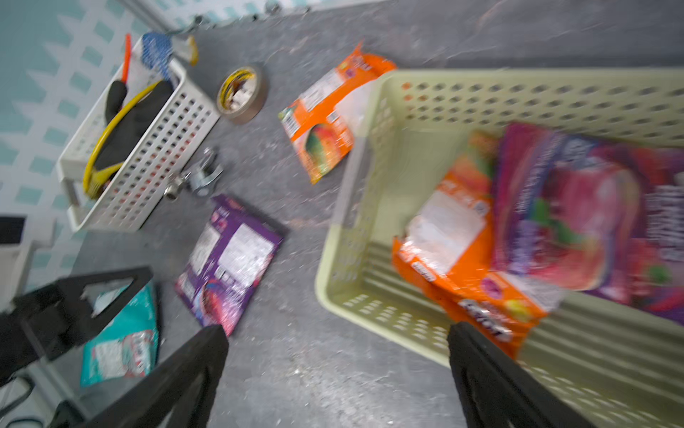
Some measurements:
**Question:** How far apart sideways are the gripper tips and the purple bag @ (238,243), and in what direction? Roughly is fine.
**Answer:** Left by 0.14 m

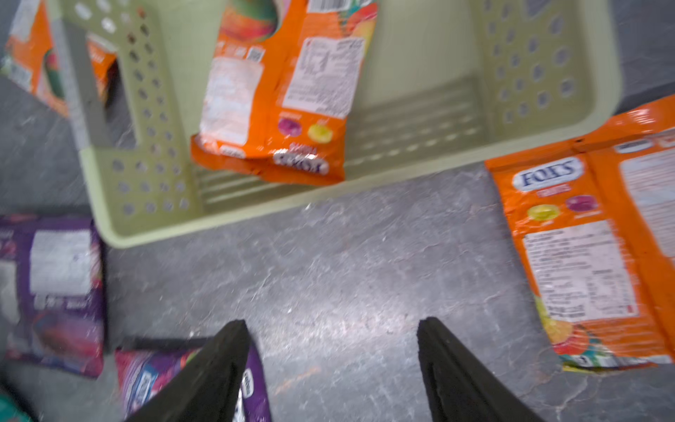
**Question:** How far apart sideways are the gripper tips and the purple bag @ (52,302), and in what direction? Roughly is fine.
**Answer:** Left by 0.29 m

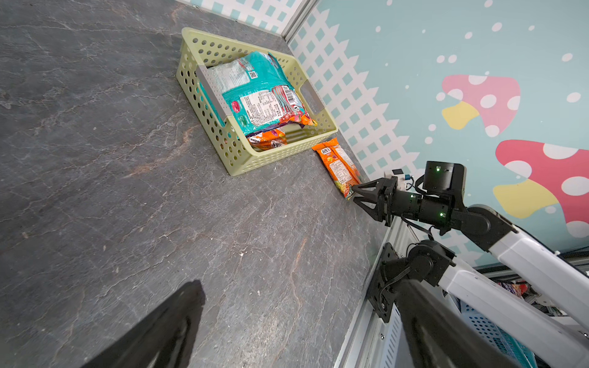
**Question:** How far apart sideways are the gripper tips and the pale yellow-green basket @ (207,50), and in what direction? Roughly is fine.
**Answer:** Left by 0.15 m

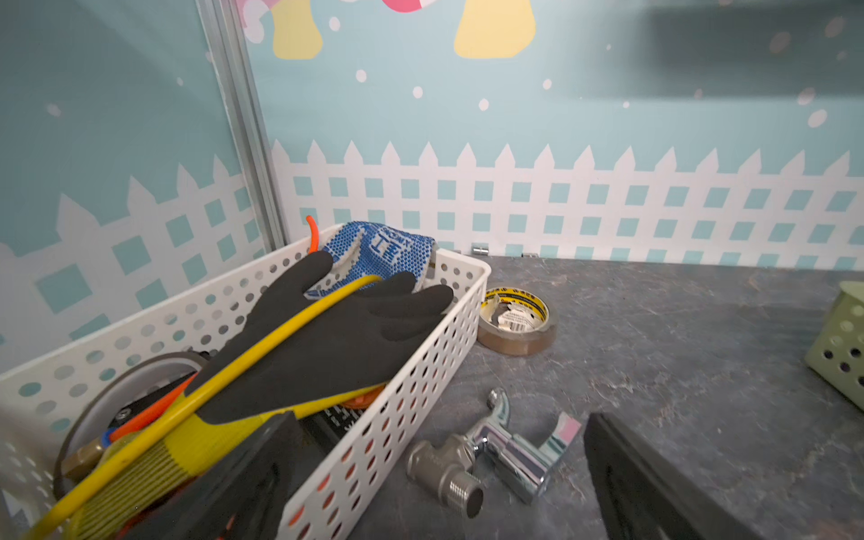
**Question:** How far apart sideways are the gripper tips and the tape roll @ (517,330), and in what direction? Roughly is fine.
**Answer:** Right by 0.09 m

